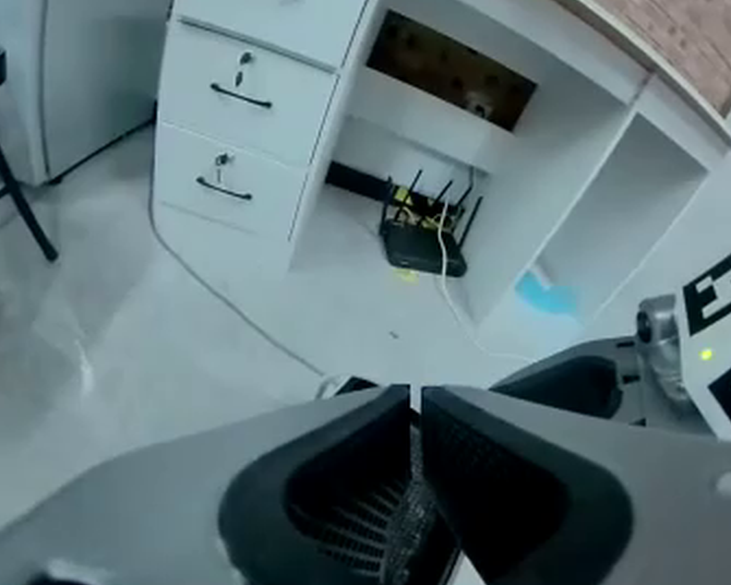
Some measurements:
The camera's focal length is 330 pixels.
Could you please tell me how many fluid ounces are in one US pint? 16 US fluid ounces
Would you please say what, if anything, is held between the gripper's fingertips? Nothing that can be seen
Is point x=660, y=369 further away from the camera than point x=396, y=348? no
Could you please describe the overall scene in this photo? The view looks down past a grey and black gripper at a pale, shiny floor and a white desk. The desk has drawers with dark handles and keys in their locks, and a black device with several antennas sits on the floor beneath it. A light blue item lies in the narrow compartment to the right, and cables run across the floor.
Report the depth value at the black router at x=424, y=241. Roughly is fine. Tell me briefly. 1012 millimeters, roughly.
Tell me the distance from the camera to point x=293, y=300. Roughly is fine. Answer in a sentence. Point x=293, y=300 sits about 740 millimeters away.
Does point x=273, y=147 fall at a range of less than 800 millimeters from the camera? yes
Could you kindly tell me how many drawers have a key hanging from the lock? Two
